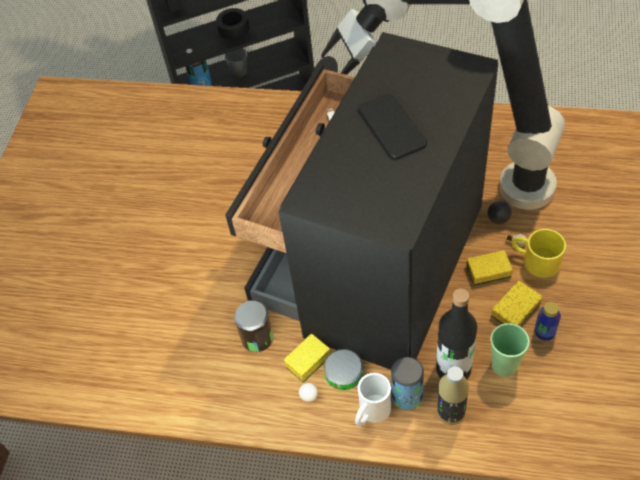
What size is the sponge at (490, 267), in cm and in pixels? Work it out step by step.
Actual size ≈ 9.4 cm
Endpoints: (469, 272), (509, 263)
Size in pixels = √((509 − 469)² + (272 − 263)²) = 41 px
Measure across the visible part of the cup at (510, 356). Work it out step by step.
Actual size ≈ 11.1 cm
Endpoints: (510, 324), (510, 375)
Size in pixels = 375 − 324 = 51 px
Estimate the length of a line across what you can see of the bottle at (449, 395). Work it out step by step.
Actual size ≈ 5.9 cm
Endpoints: (438, 394), (467, 397)
Size in pixels = √((467 − 438)² + (397 − 394)²) = 29 px
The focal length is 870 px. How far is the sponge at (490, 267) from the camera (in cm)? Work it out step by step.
Distance from the camera = focal length × actual size / size in pixels = 870 × 9.4 / 41 = 199.5 cm
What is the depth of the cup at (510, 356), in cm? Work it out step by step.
Distance from the camera = focal length × actual size / size in pixels = 870 × 11.1 / 51 = 189.4 cm
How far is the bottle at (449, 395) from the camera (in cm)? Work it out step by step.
Distance from the camera = focal length × actual size / size in pixels = 870 × 5.9 / 29 = 177.0 cm
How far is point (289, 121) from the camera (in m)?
1.853
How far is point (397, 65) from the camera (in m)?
1.763
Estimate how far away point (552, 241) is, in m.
2.007
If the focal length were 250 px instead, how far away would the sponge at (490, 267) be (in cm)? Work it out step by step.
Distance from the camera = focal length × actual size / size in pixels = 250 × 9.4 / 41 = 57.3 cm
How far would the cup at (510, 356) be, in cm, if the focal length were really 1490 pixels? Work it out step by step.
Distance from the camera = focal length × actual size / size in pixels = 1490 × 11.1 / 51 = 324.3 cm
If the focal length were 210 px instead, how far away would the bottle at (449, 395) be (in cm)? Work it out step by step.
Distance from the camera = focal length × actual size / size in pixels = 210 × 5.9 / 29 = 42.7 cm
